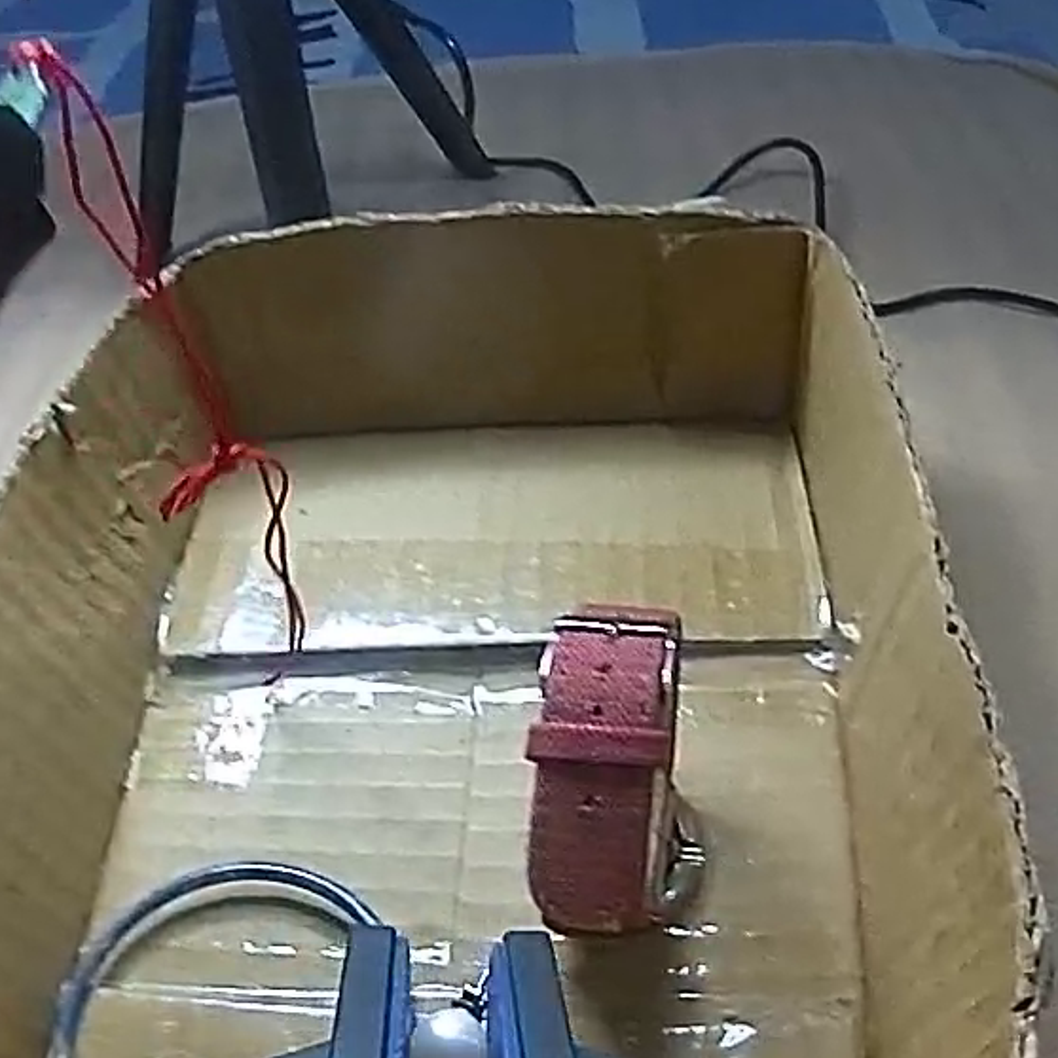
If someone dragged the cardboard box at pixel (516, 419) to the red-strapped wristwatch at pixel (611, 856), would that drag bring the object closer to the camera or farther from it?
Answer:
closer
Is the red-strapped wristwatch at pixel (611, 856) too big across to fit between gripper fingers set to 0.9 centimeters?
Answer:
Yes
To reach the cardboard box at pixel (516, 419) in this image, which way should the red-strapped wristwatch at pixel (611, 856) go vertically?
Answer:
up
